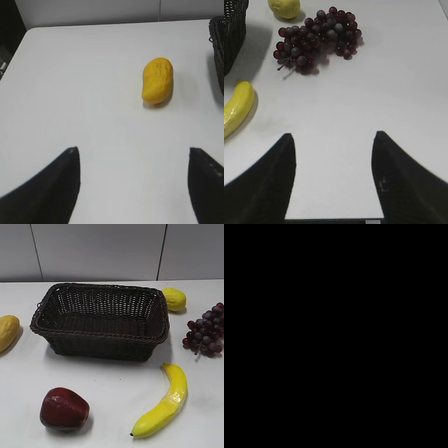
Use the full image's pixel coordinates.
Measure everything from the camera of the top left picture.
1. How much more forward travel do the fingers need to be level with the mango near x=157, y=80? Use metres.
0.327 metres
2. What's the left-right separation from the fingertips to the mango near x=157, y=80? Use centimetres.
Right: 4.8 centimetres
